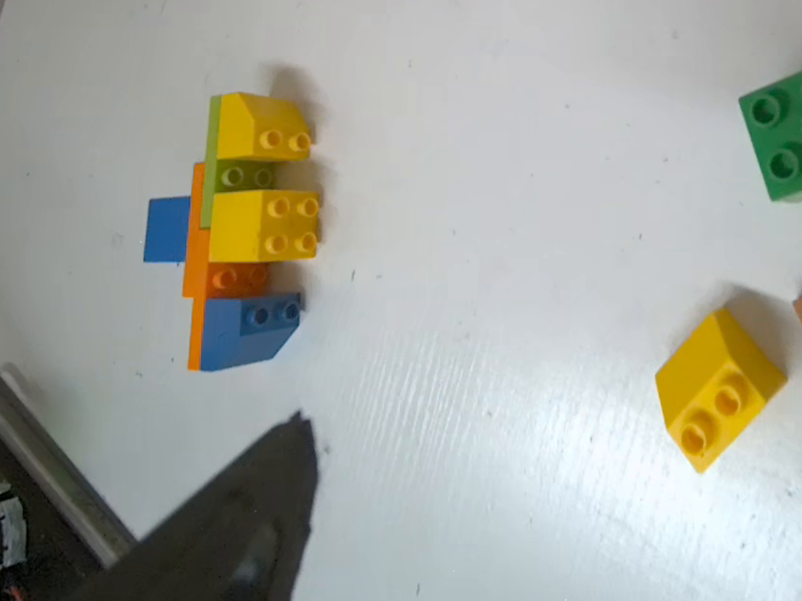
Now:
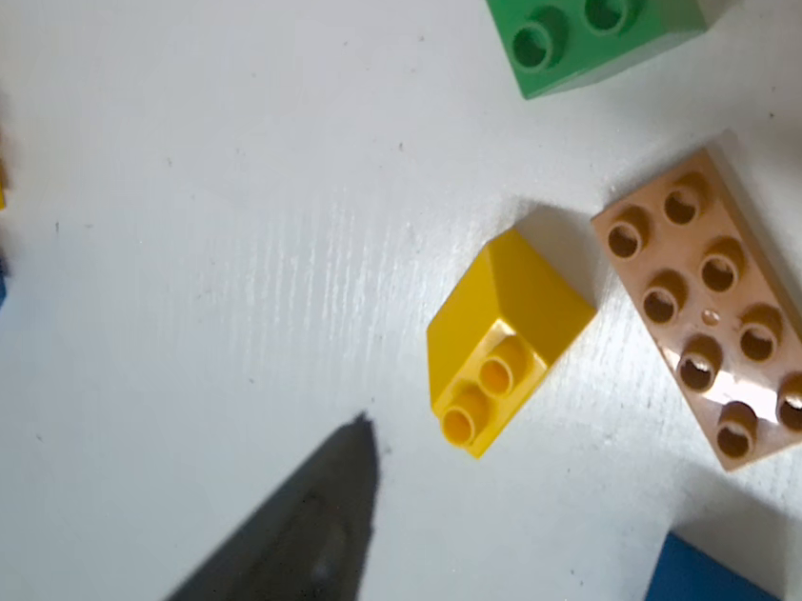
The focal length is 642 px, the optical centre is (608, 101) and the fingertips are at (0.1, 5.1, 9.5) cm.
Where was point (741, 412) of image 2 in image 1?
out of view
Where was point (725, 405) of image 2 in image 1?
out of view
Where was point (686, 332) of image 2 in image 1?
out of view
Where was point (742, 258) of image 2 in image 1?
out of view
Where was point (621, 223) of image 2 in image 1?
out of view
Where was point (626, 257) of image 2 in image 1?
out of view
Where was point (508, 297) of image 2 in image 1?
[732, 348]
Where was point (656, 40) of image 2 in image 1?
out of view
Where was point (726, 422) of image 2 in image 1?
out of view
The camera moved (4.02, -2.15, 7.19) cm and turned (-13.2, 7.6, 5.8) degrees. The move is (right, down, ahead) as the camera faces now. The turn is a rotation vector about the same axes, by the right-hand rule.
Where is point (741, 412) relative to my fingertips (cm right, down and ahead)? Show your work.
In image 1: out of view, so can't triangulate
Depth by eye ≈ 14.6 cm
Right of the camera ≈ 3.0 cm
Down from the camera ≈ 6.6 cm
From the fingertips = (right, down, depth) − fingertips = (3.0, 6.6, 14.6) − (0.1, 5.1, 9.5) = (2.9, 1.5, 5.1) cm
If I closed now, would that point be between the fingertips? no
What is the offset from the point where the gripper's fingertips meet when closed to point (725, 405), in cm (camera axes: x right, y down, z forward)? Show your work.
In image 1: out of view, so can't triangulate
Depth by eye ≈ 15.0 cm
Right of the camera ≈ 2.7 cm
Down from the camera ≈ 6.6 cm
From the fingertips = (right, down, depth) − fingertips = (2.7, 6.6, 15.0) − (0.1, 5.1, 9.5) = (2.6, 1.5, 5.5) cm
If I closed now, would that point be between the fingertips? no
